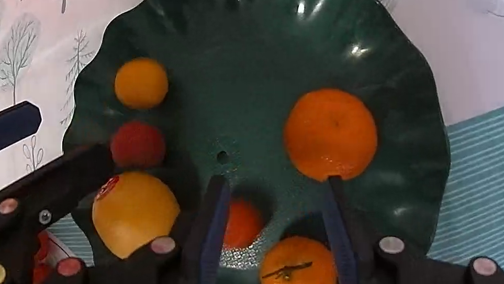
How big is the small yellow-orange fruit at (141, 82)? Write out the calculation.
Real size ~ 3.2 cm
Endpoints: (141, 57), (141, 109)
Size in pixels = 109 - 57 = 52 px
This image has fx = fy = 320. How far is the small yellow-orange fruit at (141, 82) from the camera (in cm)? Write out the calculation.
Distance from the camera = focal length * real size / size in pixels = 320 * 3.2 / 52 = 19.7 cm
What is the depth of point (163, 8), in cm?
19.8
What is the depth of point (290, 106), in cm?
18.1
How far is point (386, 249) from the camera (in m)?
0.07
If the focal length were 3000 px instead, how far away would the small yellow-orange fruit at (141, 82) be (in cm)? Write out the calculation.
Distance from the camera = focal length * real size / size in pixels = 3000 * 3.2 / 52 = 184.6 cm
